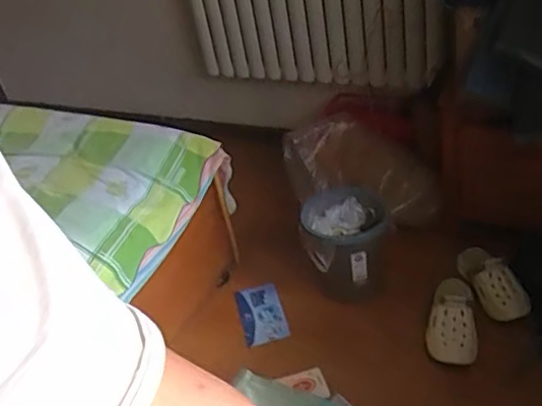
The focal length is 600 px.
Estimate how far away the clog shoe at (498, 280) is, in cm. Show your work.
Edge pixels: (469, 248), (518, 319)
Actual span across the view ≈ 24.5 cm
Span in pixels = √((518 − 469)² + (319 − 248)²) = 86 px
Depth = focal length × actual span ÷ span in pixels = 600 × 24.5 ÷ 86 = 170.9 cm
